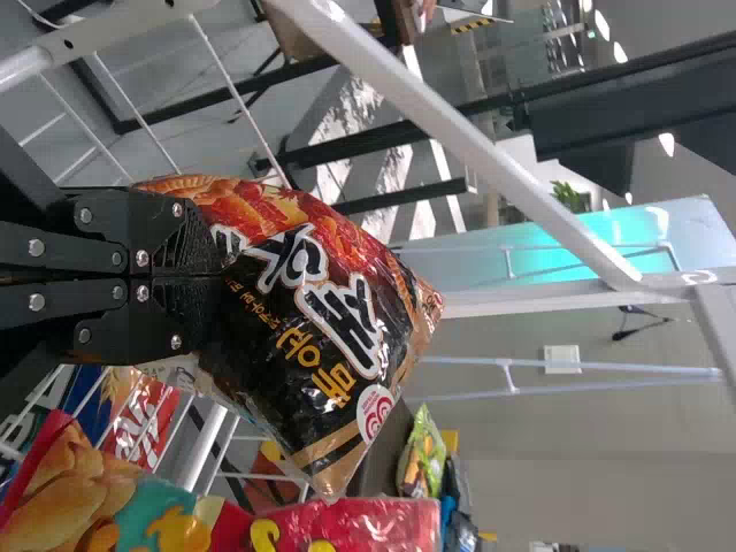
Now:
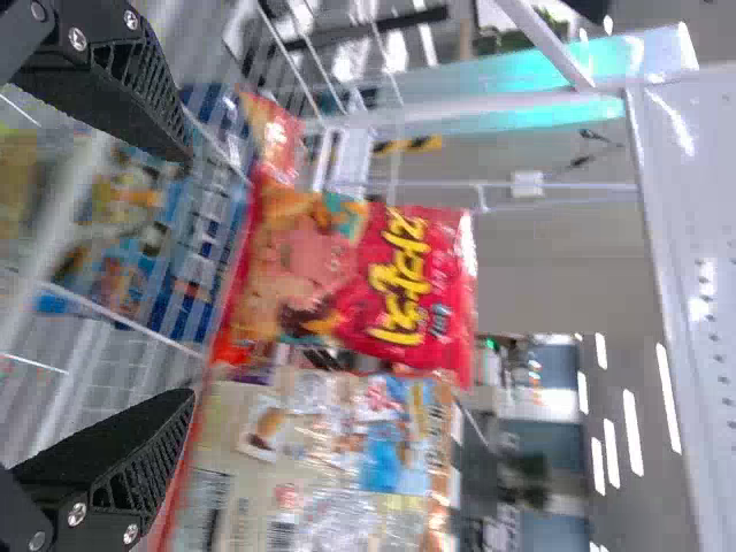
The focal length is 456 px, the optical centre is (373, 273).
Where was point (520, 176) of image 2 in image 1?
[553, 352]
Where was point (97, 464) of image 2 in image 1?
on the gripper
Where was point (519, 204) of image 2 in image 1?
[553, 384]
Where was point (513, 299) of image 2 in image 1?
[556, 503]
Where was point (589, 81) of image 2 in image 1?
[632, 277]
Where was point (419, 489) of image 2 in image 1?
out of view
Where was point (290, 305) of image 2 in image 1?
out of view
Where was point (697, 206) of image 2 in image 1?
out of view
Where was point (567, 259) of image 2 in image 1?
[620, 459]
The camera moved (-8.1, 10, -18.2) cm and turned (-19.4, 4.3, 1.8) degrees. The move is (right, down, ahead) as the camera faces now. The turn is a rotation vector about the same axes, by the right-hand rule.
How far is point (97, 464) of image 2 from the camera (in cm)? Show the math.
Match in image 1: it moves with the camera, so can't triangulate
Estimated depth ≈ 11.0 cm
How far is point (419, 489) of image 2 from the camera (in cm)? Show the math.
Match in image 1: out of view, so can't triangulate
Estimated depth ≈ 32.0 cm
